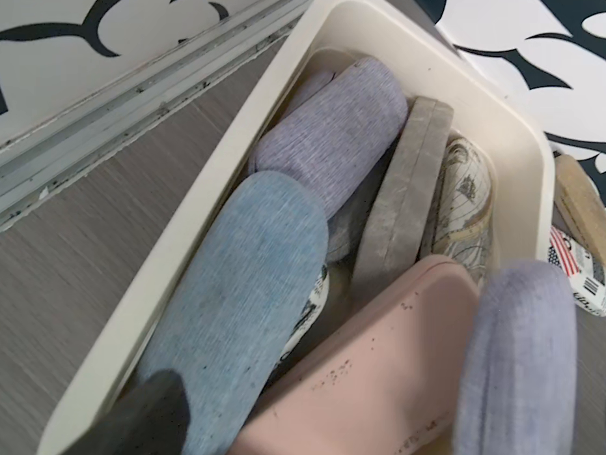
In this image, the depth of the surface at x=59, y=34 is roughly 34.1cm.
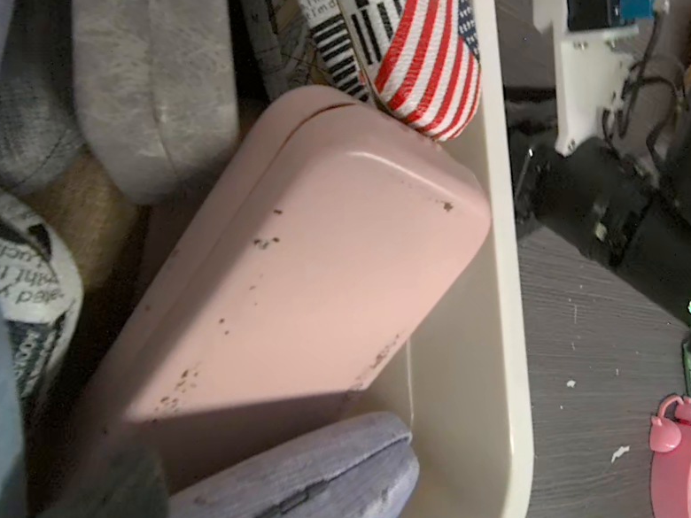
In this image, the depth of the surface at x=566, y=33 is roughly 27.4cm.
